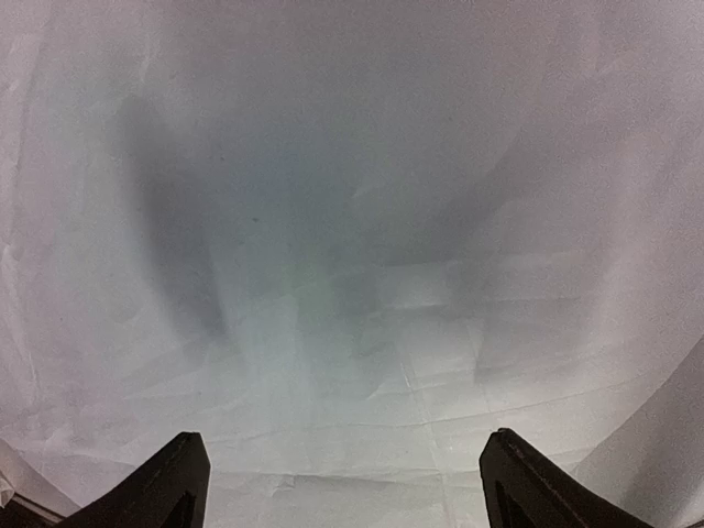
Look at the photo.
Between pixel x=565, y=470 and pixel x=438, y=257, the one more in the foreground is pixel x=438, y=257.
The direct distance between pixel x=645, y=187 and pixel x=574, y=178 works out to 2.5 centimetres.
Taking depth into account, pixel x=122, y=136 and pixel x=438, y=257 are 10.1 centimetres apart.
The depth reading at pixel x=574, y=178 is 8.6 centimetres.
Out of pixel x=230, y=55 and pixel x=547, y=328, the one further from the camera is pixel x=547, y=328.
